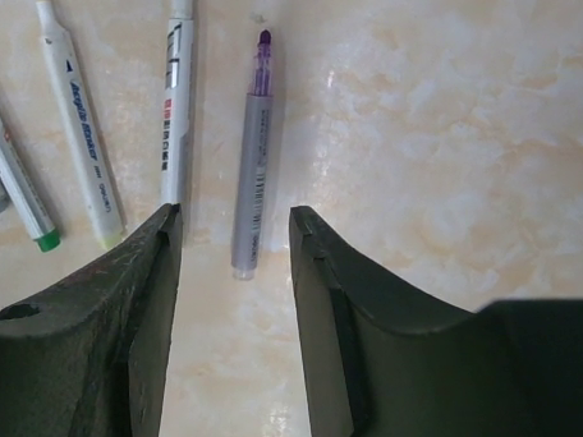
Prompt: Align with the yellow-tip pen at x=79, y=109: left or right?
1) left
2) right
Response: 1)

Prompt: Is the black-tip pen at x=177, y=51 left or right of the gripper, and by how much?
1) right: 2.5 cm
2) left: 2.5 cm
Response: 2)

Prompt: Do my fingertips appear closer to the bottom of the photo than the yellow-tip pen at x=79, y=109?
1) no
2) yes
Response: 2)

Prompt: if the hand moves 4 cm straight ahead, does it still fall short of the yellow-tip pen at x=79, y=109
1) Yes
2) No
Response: 1)

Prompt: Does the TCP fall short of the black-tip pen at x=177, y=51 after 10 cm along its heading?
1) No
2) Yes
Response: 1)

